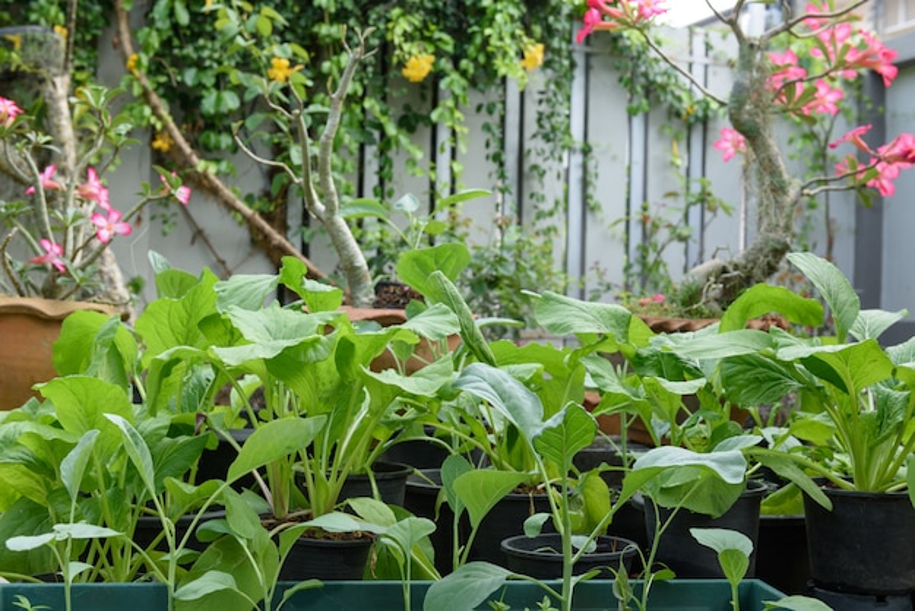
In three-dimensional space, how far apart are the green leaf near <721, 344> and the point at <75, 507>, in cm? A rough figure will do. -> 75
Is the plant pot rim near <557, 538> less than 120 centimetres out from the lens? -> no
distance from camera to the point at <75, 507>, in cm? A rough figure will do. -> 185
